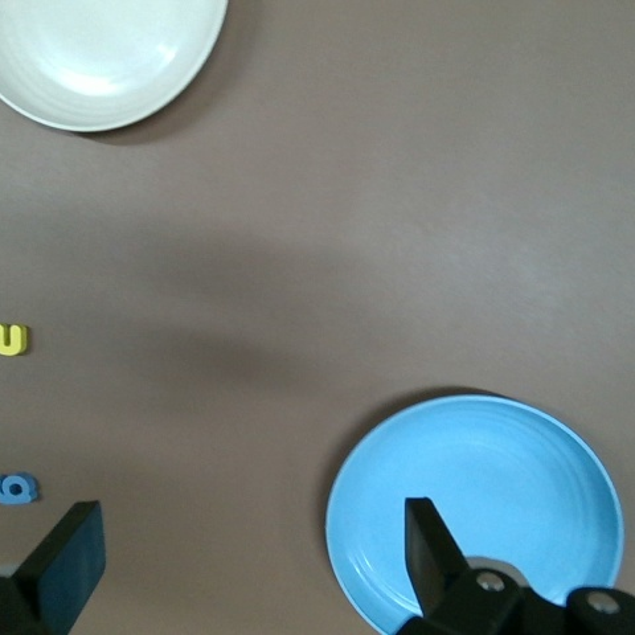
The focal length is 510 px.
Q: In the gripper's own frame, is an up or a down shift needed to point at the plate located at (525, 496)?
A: Down.
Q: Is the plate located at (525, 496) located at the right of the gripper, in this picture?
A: Yes.
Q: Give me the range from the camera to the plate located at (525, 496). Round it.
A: 36 cm.
